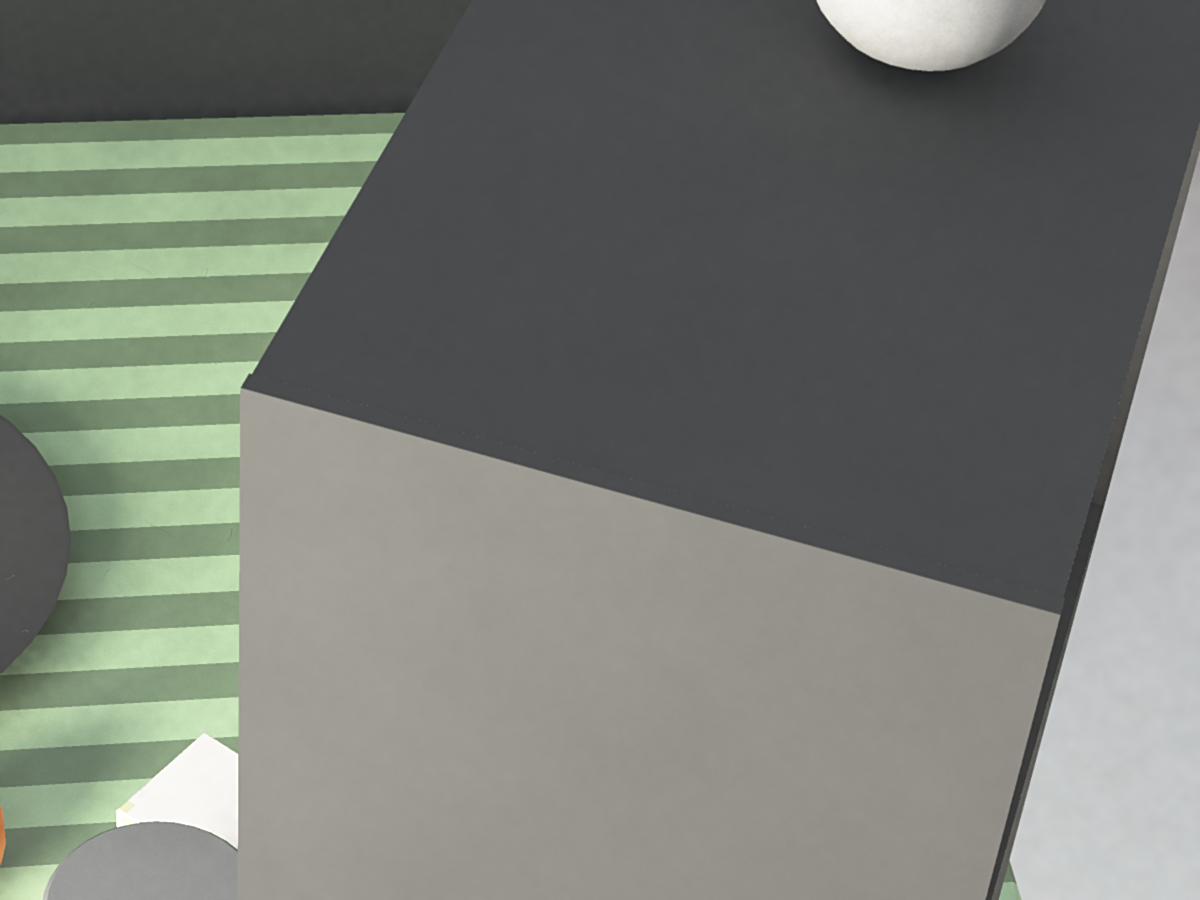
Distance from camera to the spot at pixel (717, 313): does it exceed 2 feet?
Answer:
Yes
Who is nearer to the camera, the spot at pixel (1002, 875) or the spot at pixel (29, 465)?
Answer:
The spot at pixel (1002, 875)
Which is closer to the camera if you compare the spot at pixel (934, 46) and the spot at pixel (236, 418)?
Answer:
The spot at pixel (934, 46)
